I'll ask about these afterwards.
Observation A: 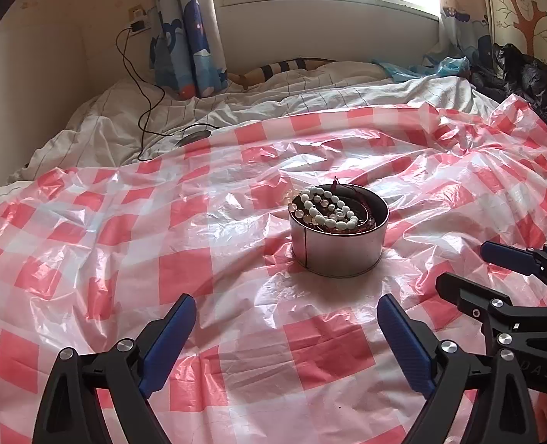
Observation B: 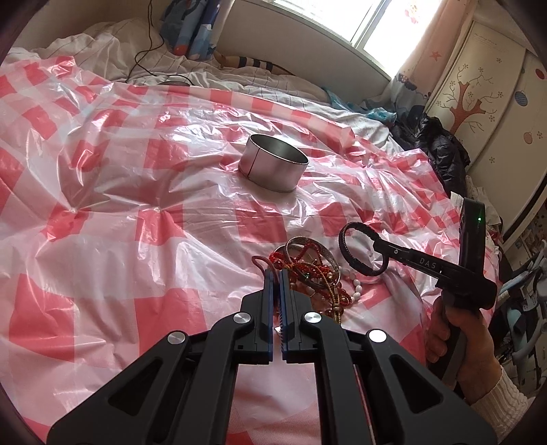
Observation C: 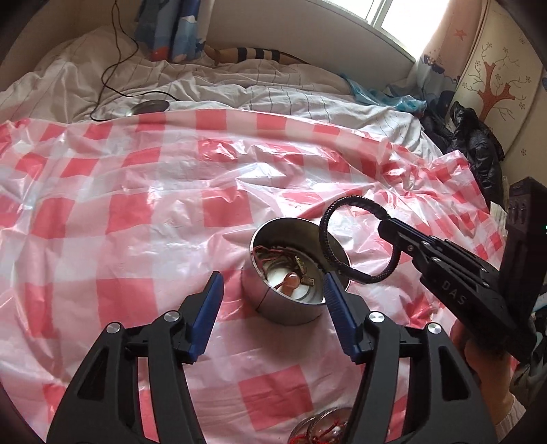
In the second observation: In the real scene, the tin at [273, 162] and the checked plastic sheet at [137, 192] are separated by 176 millimeters, point to point.
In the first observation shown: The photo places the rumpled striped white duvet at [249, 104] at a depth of 673 millimeters.
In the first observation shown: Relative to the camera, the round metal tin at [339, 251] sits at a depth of 194 millimeters.
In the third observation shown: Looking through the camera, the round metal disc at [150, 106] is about 344 millimeters away.
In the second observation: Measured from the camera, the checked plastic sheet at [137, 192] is 196 millimeters away.
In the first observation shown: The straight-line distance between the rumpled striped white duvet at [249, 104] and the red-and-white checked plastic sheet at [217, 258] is 600 millimeters.
